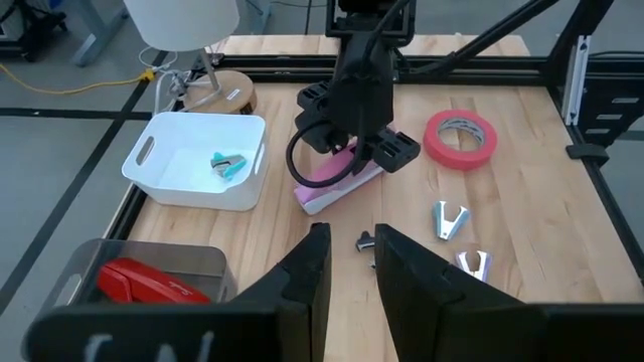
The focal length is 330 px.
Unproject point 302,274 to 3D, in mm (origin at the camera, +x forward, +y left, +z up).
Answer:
(70, 5, -19)

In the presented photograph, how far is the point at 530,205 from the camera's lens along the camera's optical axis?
0.496 meters

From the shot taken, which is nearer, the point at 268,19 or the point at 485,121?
the point at 485,121

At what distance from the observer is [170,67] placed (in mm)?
2238

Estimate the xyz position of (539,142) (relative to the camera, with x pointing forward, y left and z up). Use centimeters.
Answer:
(56.9, -37.9, 7.4)

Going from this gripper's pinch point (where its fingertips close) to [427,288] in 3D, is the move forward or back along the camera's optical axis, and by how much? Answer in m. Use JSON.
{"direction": "back", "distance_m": 0.044}

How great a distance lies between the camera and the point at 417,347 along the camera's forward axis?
7.1 cm

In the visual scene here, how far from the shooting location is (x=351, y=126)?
0.322 meters

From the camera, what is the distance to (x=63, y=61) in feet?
7.708

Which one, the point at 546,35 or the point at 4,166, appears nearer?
the point at 4,166

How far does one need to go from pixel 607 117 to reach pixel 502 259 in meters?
0.490

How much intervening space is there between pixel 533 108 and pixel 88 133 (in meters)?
2.187

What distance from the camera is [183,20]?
0.456 metres

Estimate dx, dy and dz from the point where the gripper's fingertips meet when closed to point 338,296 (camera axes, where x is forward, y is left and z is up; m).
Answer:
(0.322, -0.008, -0.129)

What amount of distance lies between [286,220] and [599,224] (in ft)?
1.515

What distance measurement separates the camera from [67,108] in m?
2.025

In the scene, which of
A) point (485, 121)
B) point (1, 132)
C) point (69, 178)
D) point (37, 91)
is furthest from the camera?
point (37, 91)

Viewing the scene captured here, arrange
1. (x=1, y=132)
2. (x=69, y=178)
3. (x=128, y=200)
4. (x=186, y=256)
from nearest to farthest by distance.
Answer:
(x=186, y=256) → (x=128, y=200) → (x=69, y=178) → (x=1, y=132)

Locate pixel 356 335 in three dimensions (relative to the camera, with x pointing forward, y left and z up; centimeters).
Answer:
(40.2, -4.0, -18.7)

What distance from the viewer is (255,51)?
759 millimetres

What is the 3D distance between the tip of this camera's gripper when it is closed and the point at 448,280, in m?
0.045

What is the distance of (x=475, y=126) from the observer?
572 millimetres

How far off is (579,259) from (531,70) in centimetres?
41.0

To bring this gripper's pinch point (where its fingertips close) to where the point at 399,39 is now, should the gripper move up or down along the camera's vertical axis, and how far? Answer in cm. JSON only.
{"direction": "up", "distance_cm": 15.6}

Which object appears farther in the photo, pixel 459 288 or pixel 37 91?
pixel 37 91

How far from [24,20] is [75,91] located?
0.810 meters

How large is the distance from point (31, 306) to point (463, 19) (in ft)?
9.635
